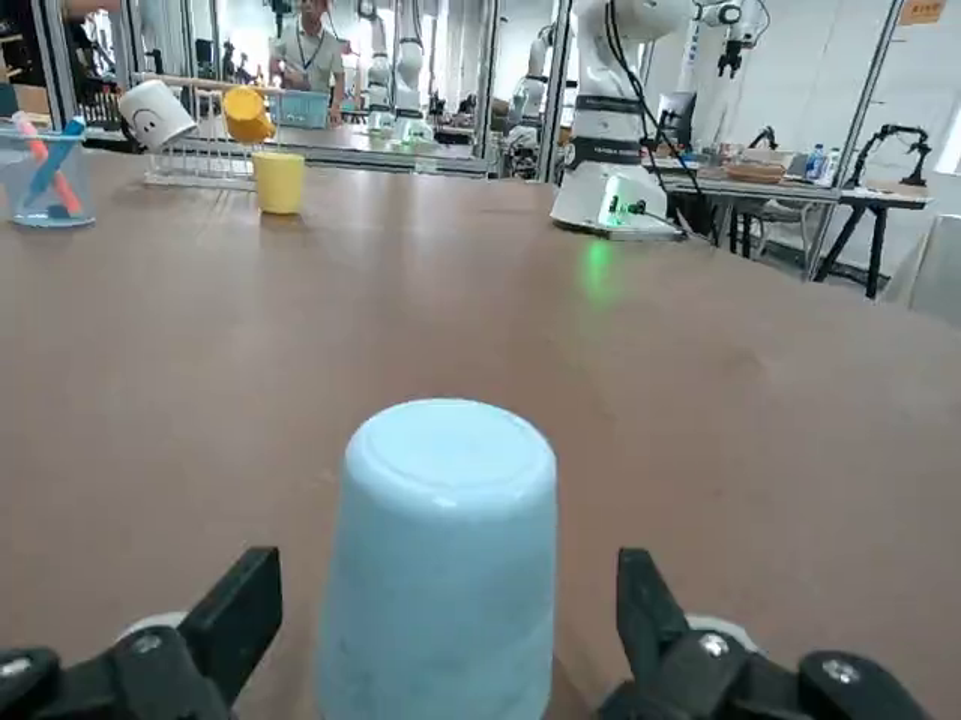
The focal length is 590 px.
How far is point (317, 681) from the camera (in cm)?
17.6
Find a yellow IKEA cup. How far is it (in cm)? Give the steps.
Location: (245, 113)
Endpoints: (227, 123), (265, 108)
Apparent span = √((265 − 227)² + (123 − 108)²) = 41 px
Physical span ≈ 7.0 cm
Depth = focal length × physical span ÷ apparent span = 590 × 7.0 ÷ 41 = 100.7 cm
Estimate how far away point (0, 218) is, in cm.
68.9
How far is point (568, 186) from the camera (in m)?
0.99
